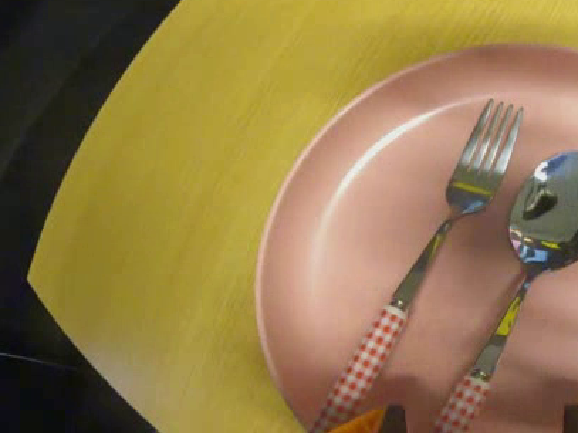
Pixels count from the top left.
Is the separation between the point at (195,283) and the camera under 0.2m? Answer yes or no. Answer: No.
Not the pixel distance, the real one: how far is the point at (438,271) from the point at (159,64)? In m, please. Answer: roughly 0.324m
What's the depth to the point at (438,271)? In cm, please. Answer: Approximately 18.7cm.
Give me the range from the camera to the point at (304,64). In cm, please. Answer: Close to 28.1cm.
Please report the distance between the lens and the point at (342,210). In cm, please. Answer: Roughly 21.4cm.
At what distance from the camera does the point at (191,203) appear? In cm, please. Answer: Its depth is about 29.3cm.
